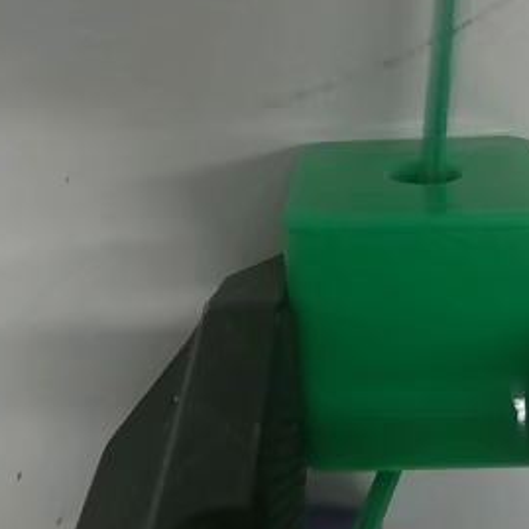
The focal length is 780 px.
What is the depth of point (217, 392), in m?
0.06
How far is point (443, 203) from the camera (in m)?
0.07
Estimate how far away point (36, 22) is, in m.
0.09
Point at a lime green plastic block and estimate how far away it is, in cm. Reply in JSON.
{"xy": [433, 292], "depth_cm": 7.3}
